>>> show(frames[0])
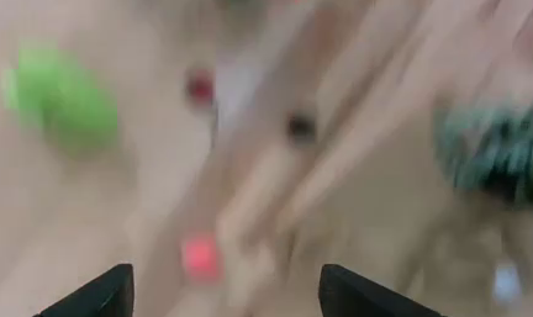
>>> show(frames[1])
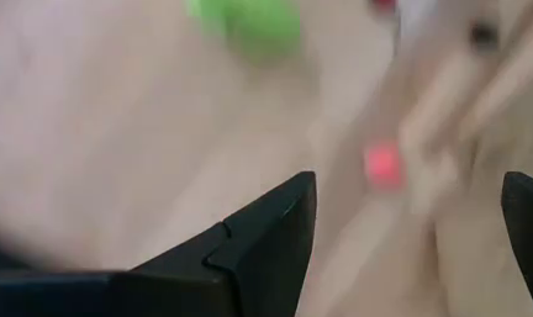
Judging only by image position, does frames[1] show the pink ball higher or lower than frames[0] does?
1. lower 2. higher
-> 2
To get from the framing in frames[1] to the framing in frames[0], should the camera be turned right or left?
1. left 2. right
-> 2
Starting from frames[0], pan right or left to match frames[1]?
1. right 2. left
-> 2
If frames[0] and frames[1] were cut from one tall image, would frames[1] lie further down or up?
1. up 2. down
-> 2
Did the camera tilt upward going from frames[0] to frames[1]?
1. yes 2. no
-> 2
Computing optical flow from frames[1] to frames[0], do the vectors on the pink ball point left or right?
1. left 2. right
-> 1
